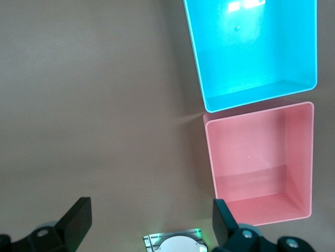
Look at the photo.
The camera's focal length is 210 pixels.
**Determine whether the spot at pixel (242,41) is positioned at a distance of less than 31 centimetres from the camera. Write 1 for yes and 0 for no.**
0

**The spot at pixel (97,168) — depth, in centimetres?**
61.6

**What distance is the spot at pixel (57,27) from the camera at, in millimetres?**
495

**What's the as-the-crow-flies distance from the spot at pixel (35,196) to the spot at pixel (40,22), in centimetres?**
50.6

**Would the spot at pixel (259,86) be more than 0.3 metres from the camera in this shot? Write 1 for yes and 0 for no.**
1

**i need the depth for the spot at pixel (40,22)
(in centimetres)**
49.2

